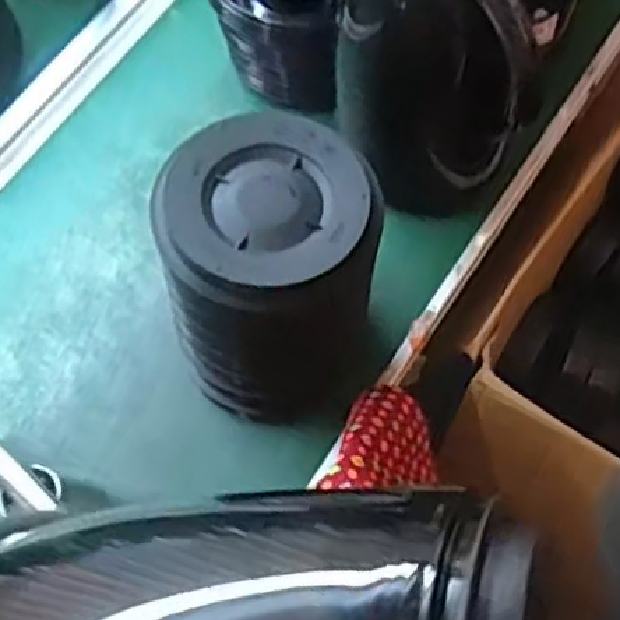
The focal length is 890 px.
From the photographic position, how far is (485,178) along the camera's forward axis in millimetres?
664

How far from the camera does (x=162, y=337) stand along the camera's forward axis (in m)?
0.642

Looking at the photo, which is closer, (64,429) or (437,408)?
(64,429)

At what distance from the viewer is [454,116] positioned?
612mm

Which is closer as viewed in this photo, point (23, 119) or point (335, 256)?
point (335, 256)

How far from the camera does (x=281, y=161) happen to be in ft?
1.649

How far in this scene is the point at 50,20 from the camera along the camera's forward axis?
78.6cm

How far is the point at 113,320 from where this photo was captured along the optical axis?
0.646 metres

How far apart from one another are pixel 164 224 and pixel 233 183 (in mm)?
44

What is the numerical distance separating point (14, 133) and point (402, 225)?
1.016 ft

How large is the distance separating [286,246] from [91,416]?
21.9 centimetres

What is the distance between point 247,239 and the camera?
0.481m

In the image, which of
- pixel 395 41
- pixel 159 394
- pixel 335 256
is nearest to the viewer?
pixel 335 256

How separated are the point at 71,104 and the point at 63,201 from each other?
97 millimetres

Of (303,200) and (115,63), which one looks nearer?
(303,200)

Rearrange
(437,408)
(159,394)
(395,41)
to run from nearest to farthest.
1. (395,41)
2. (159,394)
3. (437,408)

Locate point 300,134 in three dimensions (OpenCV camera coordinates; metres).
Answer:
(-0.004, -0.096, 0.510)

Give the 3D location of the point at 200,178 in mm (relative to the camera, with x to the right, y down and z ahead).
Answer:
(-58, -70, 496)

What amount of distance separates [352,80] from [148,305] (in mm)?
211

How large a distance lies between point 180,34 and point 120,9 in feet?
0.174

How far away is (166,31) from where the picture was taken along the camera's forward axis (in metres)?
0.776

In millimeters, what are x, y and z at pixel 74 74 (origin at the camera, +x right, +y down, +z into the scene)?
(-187, -186, 756)

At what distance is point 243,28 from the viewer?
0.689 m
